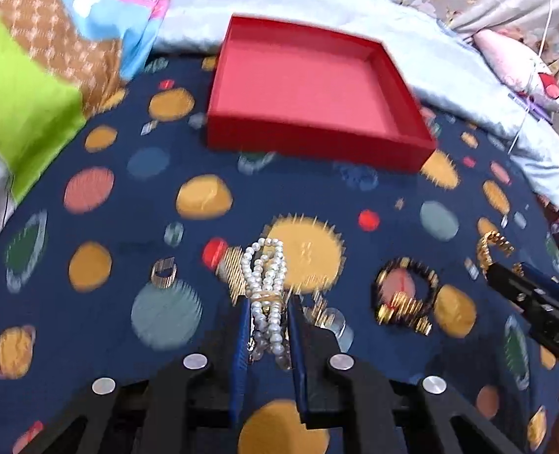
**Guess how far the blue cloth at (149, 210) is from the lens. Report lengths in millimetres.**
About 228 mm.

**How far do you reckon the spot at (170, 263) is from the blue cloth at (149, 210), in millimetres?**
About 53 mm.

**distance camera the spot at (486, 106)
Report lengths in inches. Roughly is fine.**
About 20 in.

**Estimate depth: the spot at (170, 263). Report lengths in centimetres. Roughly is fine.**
About 20 cm.

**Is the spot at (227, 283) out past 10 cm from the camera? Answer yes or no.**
Yes.

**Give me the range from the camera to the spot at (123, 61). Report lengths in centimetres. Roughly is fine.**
About 34 cm.

